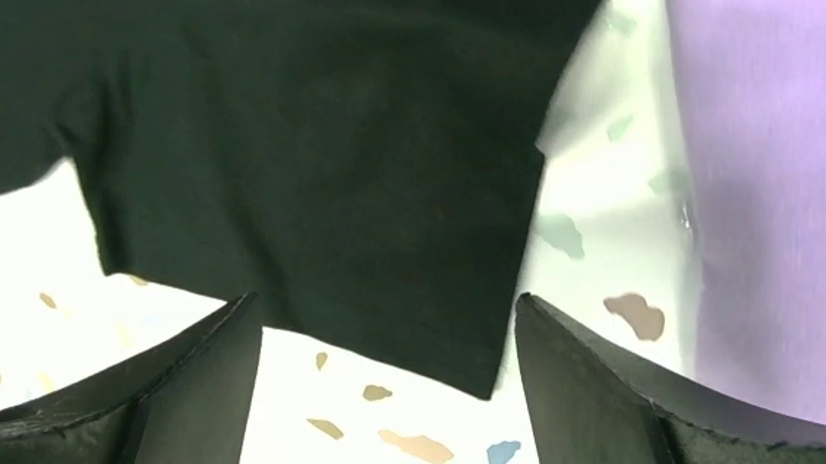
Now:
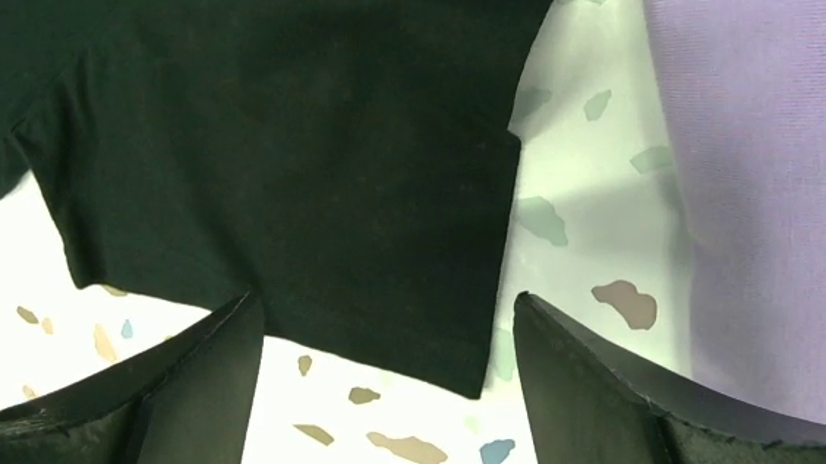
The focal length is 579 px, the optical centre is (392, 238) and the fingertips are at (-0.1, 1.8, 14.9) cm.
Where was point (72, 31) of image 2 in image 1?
[119, 28]
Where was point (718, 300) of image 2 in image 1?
[726, 314]
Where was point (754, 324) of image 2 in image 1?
[760, 337]
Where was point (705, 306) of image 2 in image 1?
[712, 319]
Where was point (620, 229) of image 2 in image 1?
[634, 244]
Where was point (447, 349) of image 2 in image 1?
[460, 350]
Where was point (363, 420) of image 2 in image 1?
[375, 417]
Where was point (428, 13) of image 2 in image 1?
[466, 34]
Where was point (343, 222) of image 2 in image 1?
[370, 225]
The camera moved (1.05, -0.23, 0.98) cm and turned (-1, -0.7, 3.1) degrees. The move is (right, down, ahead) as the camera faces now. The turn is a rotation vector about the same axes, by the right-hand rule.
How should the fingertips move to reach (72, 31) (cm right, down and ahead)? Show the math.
Match in image 1: (119, 28)
Lens distortion: small
Corrected for the turn = (119, 28) rotated by (1, 0.7, -3.1) degrees = (115, 33)
Disparity in x = 115 - 72 = 43 px
Pixels from centre = 115 - 392 = -277 px
Depth = (focal length * move right - pixels from centre * move ahead) / disparity = (579 * 1.05 - (-277) * 0.98) / 43 = (607.95 - (-271.46)) / 43 = 879.41 / 43 = 20.5 cm
Right of the camera ≈ -11.6 cm
Down from the camera ≈ -7.4 cm
Offset = (right, down, depth) - fingertips = (-11.6, -7.4, 20.5) - (-0.1, 1.8, 14.9) = (-11.5, -9.2, 5.6) cm
If I closed now, would that point be between the fingertips? no
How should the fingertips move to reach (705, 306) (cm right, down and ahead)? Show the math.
Match in image 1: (712, 319)
Lens distortion: small
Corrected for the turn = (712, 319) rotated by (1, 0.7, -3.1) degrees = (724, 292)
Disparity in x = 724 - 705 = 19 px
Pixels from centre = 724 - 392 = 332 px
Depth = (focal length * move right - pixels from centre * move ahead) / disparity = (579 * 1.05 - 332 * 0.98) / 19 = (607.95 - 325.36) / 19 = 282.59 / 19 = 14.9 cm
Right of the camera = (x - centre x) * depth / focal length = (705 - 392) * 14.9 / 579 = 8.1 cm
Down from the camera = (y - centre y) * depth / focal length = (306 - 238) * 14.9 / 579 = 1.7 cm
Offset = (right, down, depth) - fingertips = (8.1, 1.7, 14.9) - (-0.1, 1.8, 14.9) = (8.2, -0.1, 0.0) cm
If I closed now, would that point be between the fingertips? no
